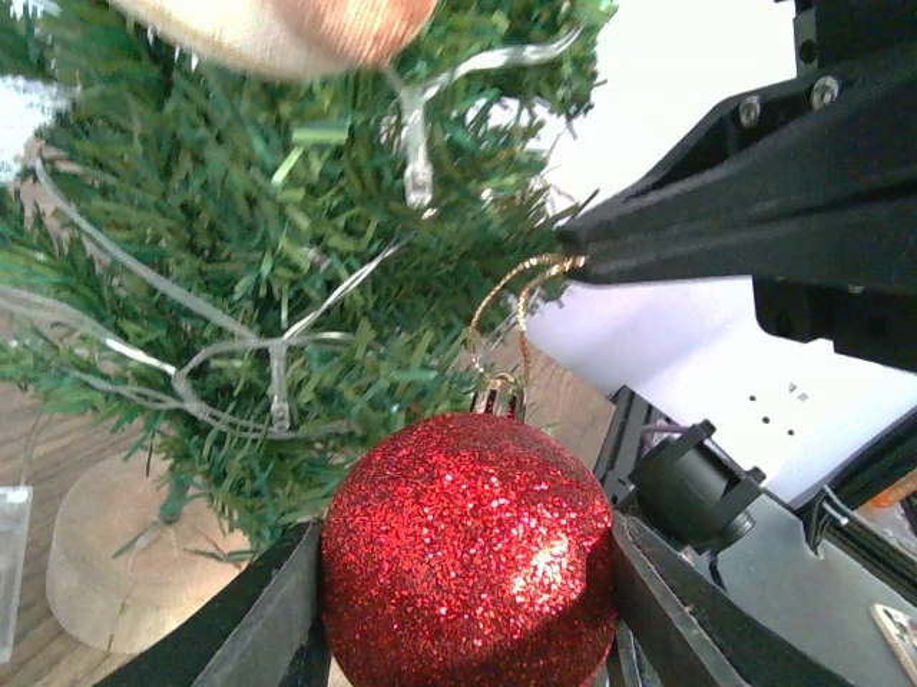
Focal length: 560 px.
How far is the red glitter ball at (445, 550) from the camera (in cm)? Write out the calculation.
Actual size: about 4.0 cm
Edge pixels: (323, 550), (612, 550)
Apparent size = 612 - 323 = 289 px
Distance from the camera = focal length * actual size / apparent size = 560 * 4.0 / 289 = 7.8 cm
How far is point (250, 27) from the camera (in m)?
0.092
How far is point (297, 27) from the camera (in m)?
0.088
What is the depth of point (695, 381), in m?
0.754
